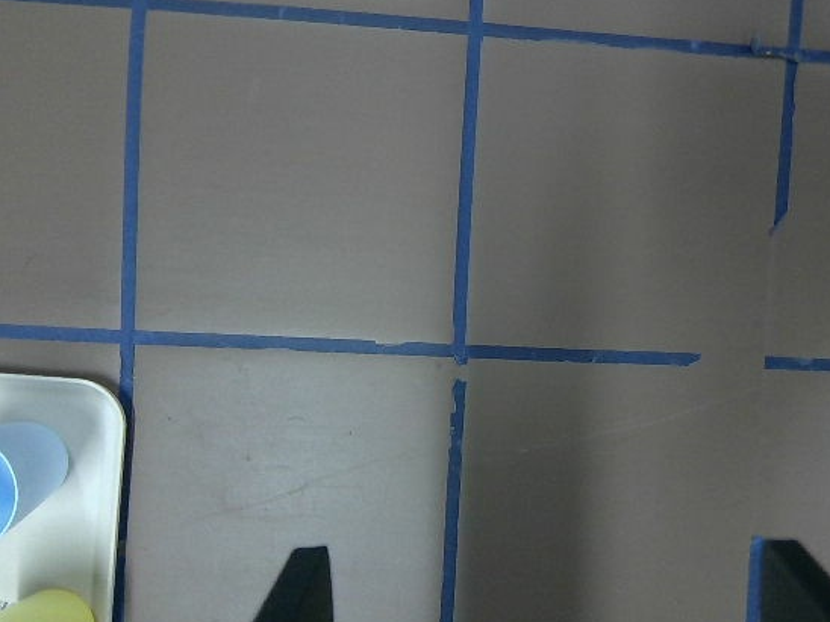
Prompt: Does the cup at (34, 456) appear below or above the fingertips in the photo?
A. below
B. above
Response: B. above

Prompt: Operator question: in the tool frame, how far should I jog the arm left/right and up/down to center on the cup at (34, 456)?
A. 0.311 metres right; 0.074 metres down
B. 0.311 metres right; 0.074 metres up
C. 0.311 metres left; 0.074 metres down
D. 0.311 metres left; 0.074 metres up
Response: C. 0.311 metres left; 0.074 metres down

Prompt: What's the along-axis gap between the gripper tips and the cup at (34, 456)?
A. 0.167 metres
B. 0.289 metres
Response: B. 0.289 metres

